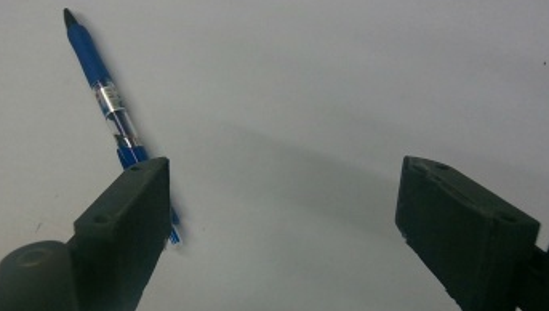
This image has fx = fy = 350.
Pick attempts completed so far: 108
If I'm looking through this camera, how far away is the point at 548,31 in millimetres?
Roughly 171 millimeters.

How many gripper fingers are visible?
Two

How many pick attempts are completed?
108 attempts

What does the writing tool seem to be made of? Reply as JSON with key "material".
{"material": "plastic"}

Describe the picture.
A blue pen with a clear section lies on a plain pale grey surface, partly behind the left of two dark gripper fingers.

